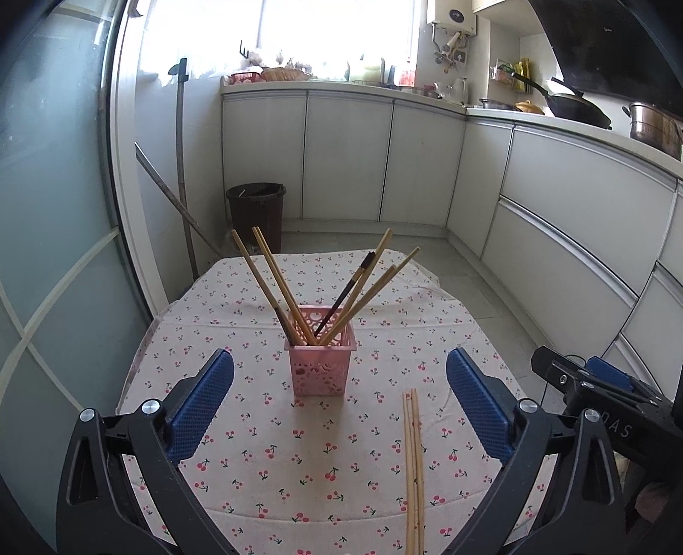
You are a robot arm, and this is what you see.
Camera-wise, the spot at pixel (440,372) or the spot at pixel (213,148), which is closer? The spot at pixel (440,372).
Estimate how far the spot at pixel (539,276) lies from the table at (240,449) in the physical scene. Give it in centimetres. Approximately 97cm.
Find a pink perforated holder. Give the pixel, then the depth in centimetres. (321,361), 29cm
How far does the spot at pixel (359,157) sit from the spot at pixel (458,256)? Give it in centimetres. Approximately 72cm.
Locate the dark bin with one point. (256,213)
